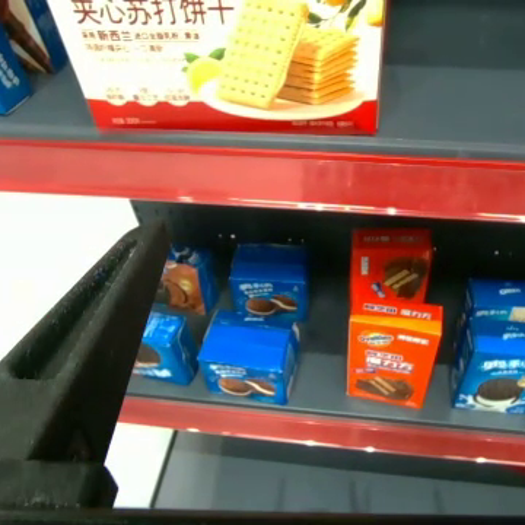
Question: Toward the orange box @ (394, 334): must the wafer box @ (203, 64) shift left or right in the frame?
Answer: Right.

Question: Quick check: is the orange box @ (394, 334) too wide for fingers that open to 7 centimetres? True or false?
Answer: True.

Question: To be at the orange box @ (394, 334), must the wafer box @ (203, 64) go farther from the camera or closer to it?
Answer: Farther.

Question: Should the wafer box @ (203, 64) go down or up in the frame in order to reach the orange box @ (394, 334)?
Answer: Down.

